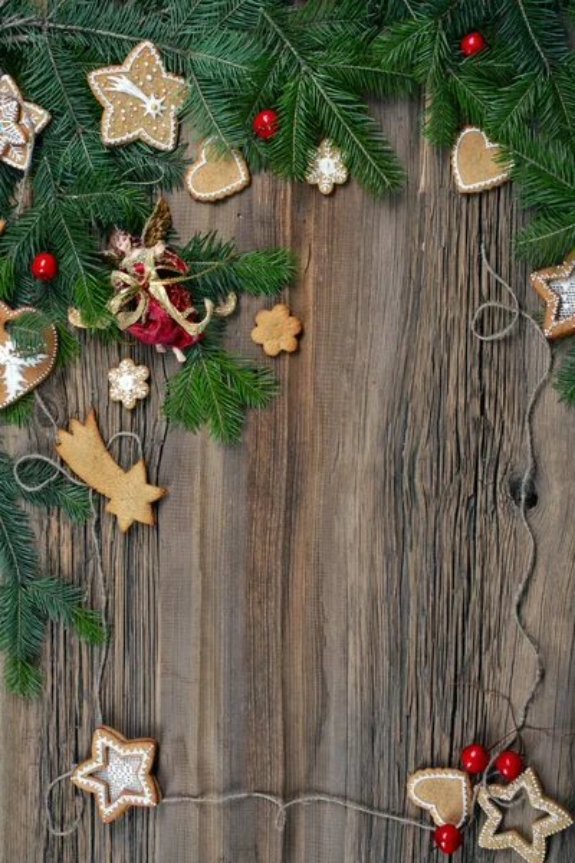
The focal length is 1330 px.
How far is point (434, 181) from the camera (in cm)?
94.2
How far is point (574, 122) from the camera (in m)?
0.880
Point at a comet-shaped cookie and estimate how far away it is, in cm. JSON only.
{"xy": [108, 473], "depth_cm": 99.2}
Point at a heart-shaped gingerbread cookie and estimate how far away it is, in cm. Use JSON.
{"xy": [477, 163], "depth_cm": 92.1}
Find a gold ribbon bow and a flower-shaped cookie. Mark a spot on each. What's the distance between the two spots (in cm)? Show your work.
Gold ribbon bow: at (160, 298), depth ~ 92.5 cm
Flower-shaped cookie: at (327, 167), depth ~ 94.7 cm
Difference in the image plane ~ 15.0 cm
Depth difference = 94.7 - 92.5 = 2.2 cm
Total distance = sqrt(difference in the image plane**2 + depth difference**2) = sqrt(15.0**2 + 2.2**2) = 15.2 cm
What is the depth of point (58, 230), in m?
0.956
